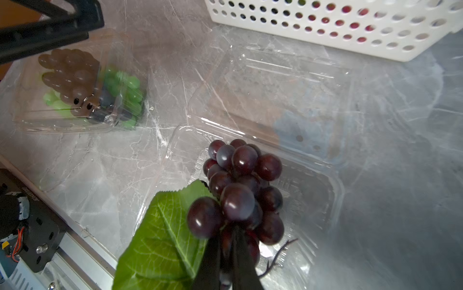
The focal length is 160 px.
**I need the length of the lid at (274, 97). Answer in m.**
My estimate is 0.203 meters.

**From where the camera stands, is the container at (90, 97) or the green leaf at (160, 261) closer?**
I'd say the green leaf.

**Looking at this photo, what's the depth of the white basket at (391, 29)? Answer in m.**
Depth: 0.158 meters.

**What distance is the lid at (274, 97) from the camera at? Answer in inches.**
Its depth is about 8.8 inches.

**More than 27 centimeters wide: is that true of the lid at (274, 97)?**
Nope

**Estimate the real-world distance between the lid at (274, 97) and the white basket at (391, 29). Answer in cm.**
approx 12.4 centimeters

